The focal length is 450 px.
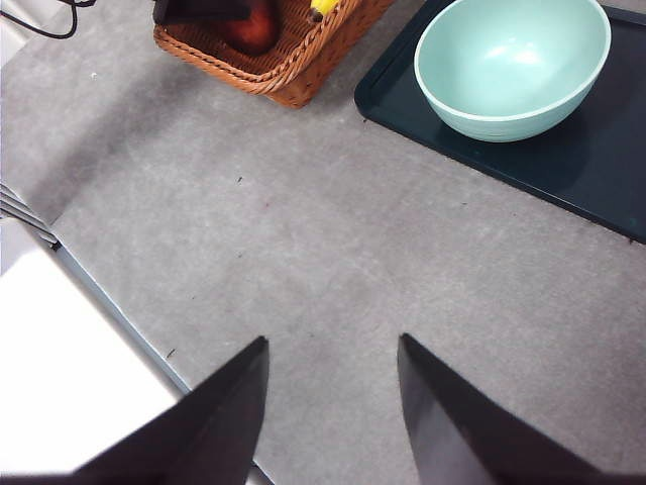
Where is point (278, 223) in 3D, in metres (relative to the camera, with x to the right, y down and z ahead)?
(-0.043, -0.014, 0.372)

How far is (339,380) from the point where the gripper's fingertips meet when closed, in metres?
0.189

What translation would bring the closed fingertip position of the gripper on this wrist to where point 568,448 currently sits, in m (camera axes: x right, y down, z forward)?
(0.127, 0.082, 0.122)

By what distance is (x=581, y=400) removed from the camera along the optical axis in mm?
253

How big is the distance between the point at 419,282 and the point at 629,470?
0.151 meters

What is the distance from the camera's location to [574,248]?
0.943ft

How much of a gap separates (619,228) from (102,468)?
30.0cm

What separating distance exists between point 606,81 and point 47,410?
19.57 inches

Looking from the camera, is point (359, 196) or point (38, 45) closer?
point (359, 196)

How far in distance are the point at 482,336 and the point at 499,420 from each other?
216 mm

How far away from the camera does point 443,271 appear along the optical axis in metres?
0.309

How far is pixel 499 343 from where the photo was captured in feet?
0.914

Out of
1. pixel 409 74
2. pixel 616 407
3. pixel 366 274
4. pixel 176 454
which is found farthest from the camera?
pixel 409 74

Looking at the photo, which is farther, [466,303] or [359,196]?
[359,196]

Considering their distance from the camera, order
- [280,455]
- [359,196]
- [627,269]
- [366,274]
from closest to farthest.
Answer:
1. [627,269]
2. [280,455]
3. [366,274]
4. [359,196]

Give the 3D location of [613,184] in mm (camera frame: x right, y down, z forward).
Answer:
(180, -36, 292)

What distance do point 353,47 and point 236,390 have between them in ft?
1.306

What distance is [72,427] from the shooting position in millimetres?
354

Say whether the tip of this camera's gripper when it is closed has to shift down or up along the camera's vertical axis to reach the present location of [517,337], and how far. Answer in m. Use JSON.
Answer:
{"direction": "down", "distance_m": 0.029}

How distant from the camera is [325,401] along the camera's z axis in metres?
0.299

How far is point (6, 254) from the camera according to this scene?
46.8 cm

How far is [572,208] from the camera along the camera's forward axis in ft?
0.963

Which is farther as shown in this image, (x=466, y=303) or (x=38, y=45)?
(x=38, y=45)

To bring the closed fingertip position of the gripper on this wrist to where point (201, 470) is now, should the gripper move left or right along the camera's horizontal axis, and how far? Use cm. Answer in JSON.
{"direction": "left", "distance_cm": 2.3}

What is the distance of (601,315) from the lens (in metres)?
0.266

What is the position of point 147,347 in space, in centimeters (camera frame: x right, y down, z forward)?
(-14.9, 8.6, 37.1)

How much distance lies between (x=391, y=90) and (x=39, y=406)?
392 millimetres
